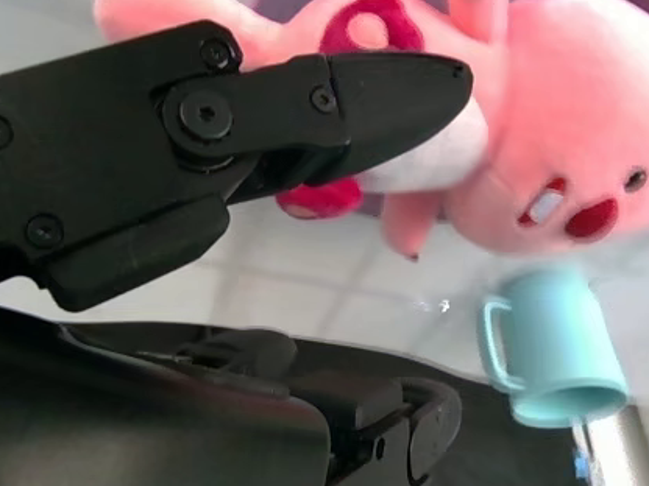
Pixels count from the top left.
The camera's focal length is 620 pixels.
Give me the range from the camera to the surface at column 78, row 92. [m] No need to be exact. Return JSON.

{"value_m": 0.08}

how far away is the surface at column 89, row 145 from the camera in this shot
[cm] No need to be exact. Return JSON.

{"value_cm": 8}

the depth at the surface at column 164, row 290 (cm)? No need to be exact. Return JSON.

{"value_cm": 45}

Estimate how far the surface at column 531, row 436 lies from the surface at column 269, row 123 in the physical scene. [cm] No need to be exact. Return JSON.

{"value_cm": 91}

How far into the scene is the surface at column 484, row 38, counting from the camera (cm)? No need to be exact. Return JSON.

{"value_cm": 21}

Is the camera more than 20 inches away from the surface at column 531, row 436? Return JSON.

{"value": true}

